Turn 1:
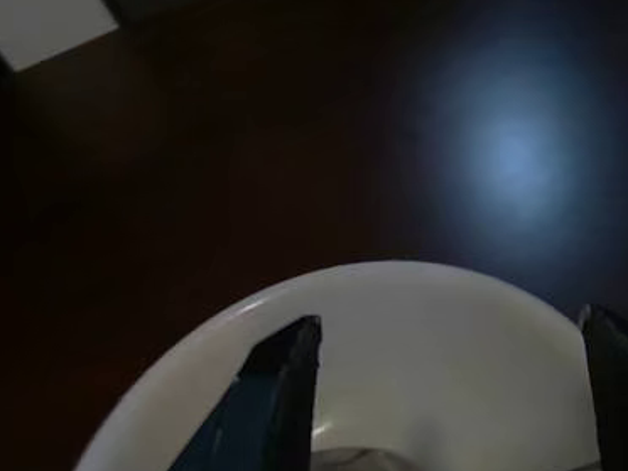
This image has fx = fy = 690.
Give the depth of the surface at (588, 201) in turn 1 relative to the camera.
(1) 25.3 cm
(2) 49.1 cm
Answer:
1
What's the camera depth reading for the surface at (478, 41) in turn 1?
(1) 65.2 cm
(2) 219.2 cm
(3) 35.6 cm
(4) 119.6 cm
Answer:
3
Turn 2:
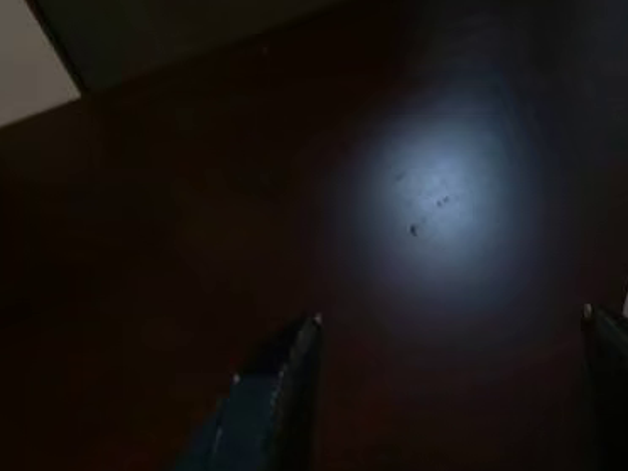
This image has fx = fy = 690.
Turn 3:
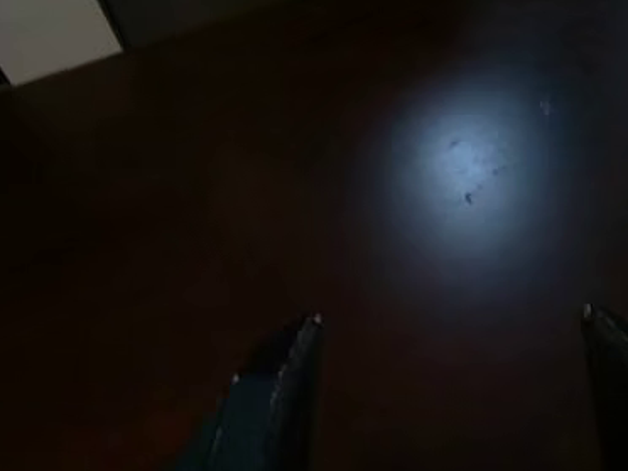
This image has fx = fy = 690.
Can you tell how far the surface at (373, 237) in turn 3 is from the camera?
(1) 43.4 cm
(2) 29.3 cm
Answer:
2
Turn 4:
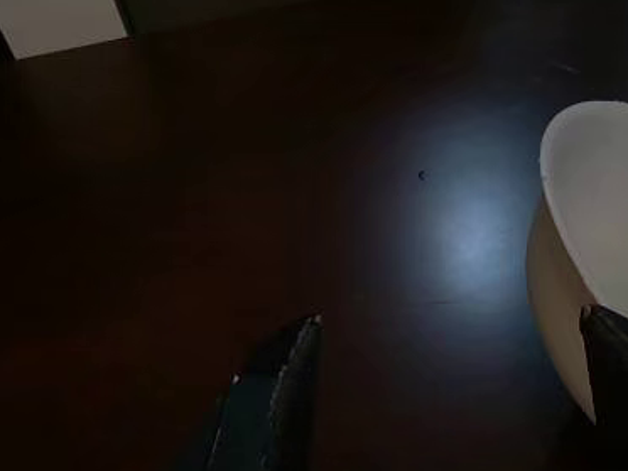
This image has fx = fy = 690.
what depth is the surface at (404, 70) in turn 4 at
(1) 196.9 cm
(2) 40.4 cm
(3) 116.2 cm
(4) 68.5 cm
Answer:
2
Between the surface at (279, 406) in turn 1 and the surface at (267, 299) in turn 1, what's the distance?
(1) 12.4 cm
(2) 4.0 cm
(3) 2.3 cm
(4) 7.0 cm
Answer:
1
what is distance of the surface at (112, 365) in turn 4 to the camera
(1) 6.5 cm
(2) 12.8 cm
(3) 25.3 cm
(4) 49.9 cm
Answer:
3
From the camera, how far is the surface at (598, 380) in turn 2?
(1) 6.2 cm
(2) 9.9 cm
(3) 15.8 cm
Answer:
2
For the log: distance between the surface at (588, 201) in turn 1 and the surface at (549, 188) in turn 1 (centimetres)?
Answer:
1.7 cm
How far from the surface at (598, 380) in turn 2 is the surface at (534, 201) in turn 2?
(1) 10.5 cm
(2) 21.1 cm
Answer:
2
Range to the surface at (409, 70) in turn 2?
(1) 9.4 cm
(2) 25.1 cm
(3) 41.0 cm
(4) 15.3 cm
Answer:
3
